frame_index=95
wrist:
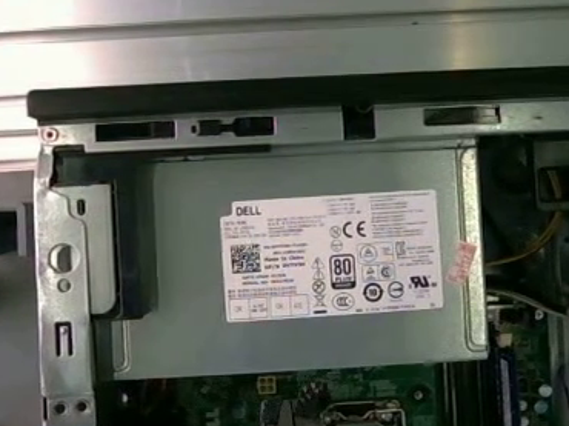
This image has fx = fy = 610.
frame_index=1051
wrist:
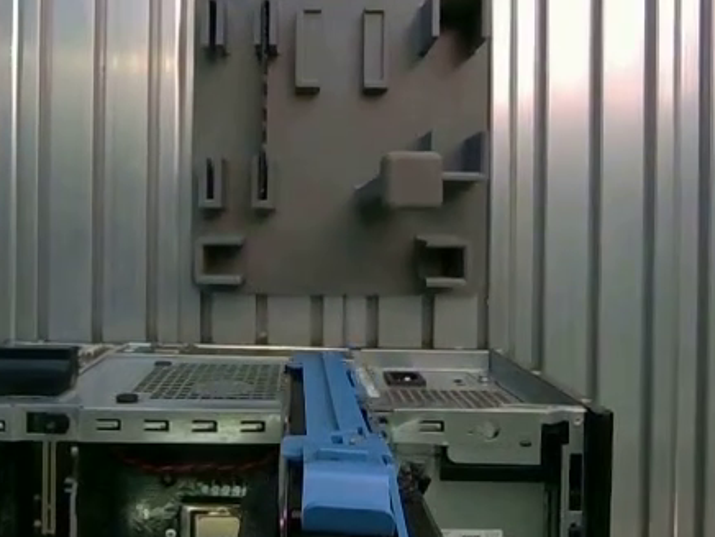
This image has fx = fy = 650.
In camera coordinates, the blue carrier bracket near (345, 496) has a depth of 12.7cm.
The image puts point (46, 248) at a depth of 44.6cm.
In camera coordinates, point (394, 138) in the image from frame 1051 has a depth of 45.6cm.
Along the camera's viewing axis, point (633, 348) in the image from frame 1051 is 48.9cm out.
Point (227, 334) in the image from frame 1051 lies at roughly 46.0cm from the camera.
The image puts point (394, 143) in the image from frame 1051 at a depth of 45.6cm.
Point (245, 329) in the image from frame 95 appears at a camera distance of 21.5cm.
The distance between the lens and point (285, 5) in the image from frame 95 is 37.1cm.
